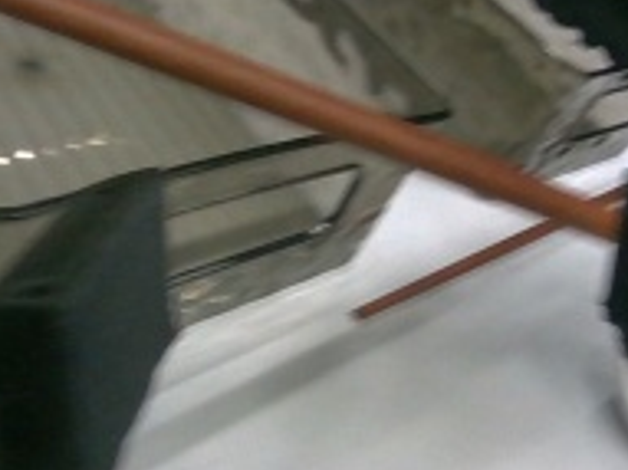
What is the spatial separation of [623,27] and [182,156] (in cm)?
28.1

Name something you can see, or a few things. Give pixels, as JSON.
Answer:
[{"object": "chopstick", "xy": [126, 31]}]

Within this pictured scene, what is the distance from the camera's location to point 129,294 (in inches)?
3.25

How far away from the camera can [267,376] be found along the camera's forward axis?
227 millimetres

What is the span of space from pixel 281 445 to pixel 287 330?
0.042m

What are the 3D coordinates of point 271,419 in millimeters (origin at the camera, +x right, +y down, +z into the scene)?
(-13, 55, 218)

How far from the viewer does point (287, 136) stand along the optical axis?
29.1 centimetres

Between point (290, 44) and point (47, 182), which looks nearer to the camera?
point (47, 182)

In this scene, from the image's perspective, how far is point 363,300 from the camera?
26.5 centimetres

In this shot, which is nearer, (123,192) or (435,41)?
(123,192)

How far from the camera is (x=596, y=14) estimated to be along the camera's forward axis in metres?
0.417

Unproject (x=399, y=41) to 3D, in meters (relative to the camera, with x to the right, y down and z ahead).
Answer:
(0.042, -0.095, 0.346)

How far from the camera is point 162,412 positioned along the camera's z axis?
0.676 ft

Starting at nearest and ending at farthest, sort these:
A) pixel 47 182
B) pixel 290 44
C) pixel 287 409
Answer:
pixel 287 409
pixel 47 182
pixel 290 44

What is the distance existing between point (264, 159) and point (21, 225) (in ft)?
0.200

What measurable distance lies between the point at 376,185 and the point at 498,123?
111 millimetres

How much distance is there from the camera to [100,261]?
7.4 cm

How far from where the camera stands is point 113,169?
25.9cm
